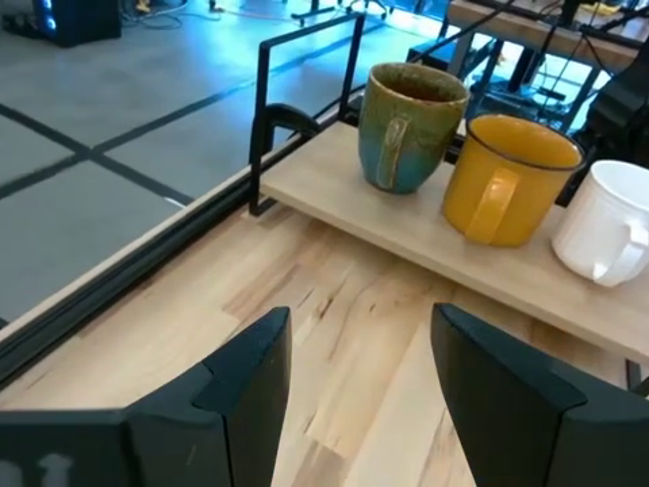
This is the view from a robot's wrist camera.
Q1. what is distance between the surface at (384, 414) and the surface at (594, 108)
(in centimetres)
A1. approx. 45.8 cm

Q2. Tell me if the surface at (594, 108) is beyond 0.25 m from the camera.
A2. yes

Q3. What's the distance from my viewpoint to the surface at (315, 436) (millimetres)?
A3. approx. 302 mm

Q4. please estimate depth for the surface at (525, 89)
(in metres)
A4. approx. 2.849 m

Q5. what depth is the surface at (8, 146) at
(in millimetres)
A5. approx. 1853 mm

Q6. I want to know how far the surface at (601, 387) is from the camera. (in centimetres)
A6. approx. 6.4 cm

